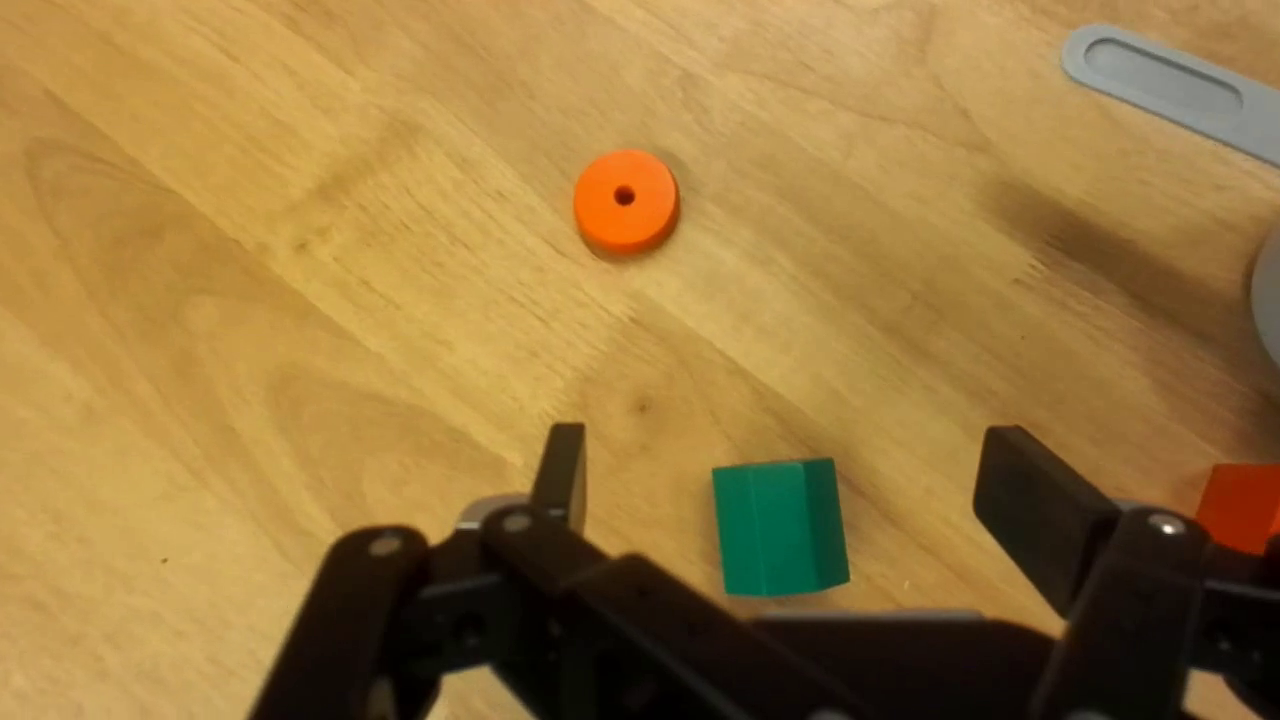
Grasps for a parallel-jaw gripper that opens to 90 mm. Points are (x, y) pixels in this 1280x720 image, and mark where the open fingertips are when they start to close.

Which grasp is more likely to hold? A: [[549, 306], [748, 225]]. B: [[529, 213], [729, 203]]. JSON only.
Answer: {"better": "B", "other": "slips"}

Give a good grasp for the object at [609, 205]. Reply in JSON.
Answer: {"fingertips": [[549, 232], [705, 180]]}

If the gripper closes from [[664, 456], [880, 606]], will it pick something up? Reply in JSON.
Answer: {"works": true}

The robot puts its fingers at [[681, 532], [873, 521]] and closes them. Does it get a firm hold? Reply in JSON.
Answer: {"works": true}

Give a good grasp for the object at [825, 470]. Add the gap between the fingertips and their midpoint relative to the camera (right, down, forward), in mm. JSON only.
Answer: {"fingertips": [[682, 529], [867, 512]], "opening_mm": 59, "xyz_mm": [42, 50, 236]}

